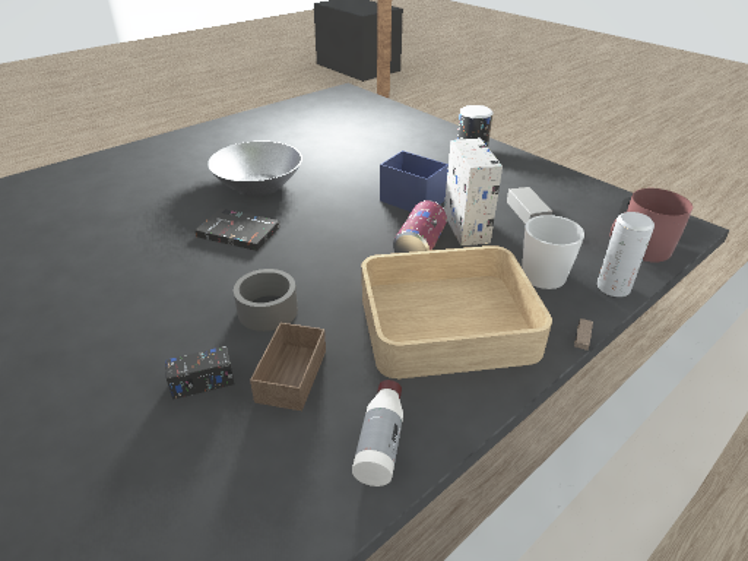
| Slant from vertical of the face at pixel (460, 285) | 88 deg |
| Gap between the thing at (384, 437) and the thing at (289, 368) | 9 centimetres |
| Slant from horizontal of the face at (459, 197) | 89 deg |
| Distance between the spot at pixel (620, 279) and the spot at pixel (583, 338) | 14 centimetres |
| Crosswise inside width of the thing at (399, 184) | 8 centimetres |
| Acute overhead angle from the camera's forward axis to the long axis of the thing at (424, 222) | 21 deg |
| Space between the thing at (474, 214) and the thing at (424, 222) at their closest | 2 centimetres |
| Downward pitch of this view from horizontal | 37 deg |
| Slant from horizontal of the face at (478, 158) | 0 deg |
